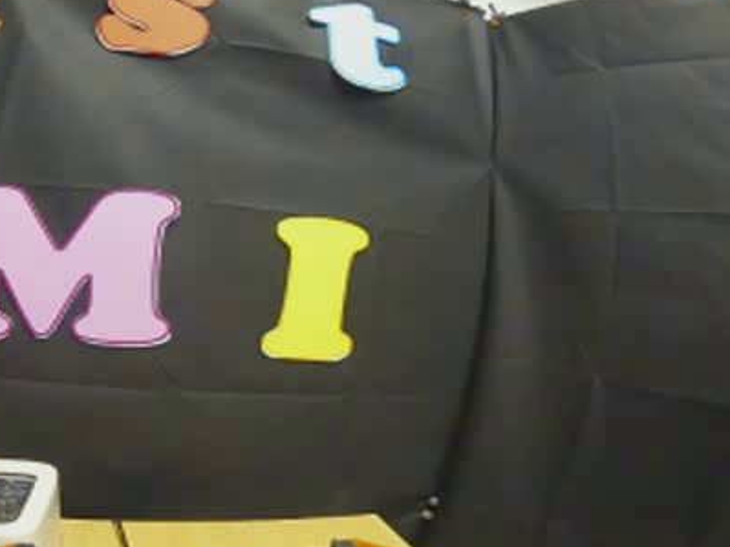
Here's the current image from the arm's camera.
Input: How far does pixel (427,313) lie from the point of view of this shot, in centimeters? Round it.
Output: 101 centimeters
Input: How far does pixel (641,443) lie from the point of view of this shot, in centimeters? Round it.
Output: 79 centimeters
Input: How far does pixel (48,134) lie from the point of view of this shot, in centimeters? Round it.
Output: 75 centimeters
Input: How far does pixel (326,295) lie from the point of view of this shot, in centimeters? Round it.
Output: 92 centimeters
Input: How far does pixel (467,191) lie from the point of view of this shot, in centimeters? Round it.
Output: 106 centimeters
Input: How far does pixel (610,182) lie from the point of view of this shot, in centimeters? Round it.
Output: 92 centimeters
